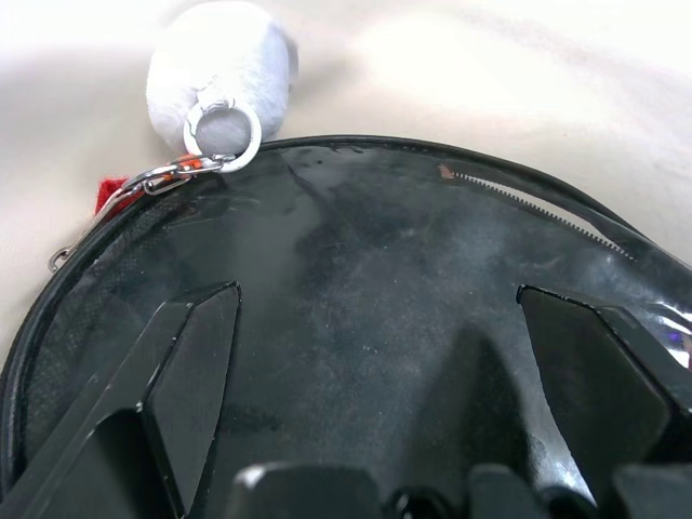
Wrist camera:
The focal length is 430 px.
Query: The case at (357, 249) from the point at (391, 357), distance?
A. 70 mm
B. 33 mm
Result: B.
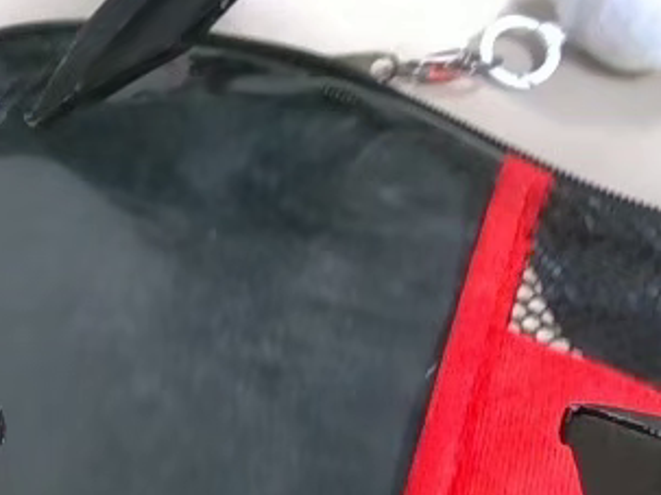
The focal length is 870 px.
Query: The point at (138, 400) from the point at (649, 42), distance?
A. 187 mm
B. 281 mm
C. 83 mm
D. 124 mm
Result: A.
